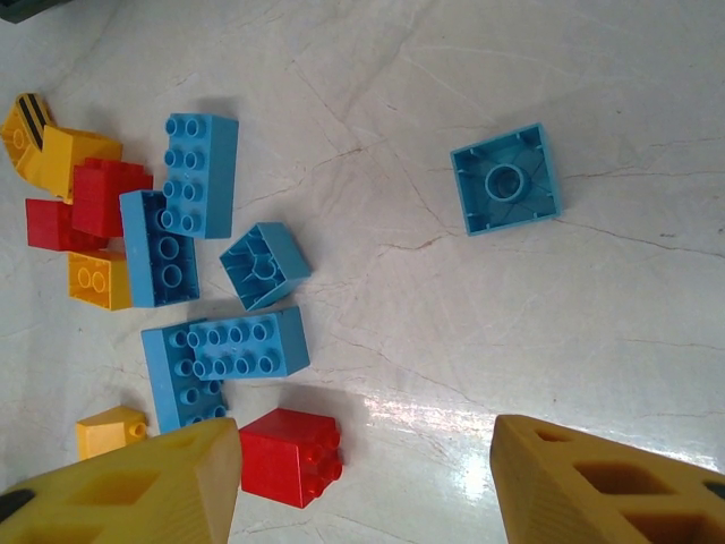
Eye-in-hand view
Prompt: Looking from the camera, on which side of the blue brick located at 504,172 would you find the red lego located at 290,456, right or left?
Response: Left

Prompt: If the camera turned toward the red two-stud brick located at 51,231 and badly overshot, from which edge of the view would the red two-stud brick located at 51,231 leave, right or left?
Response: Right

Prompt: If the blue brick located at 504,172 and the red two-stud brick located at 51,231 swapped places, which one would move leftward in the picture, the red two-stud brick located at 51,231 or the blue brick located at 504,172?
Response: The blue brick

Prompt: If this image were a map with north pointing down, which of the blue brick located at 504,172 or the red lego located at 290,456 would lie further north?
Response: The red lego

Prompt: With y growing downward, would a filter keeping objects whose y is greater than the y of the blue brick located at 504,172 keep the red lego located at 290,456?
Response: Yes

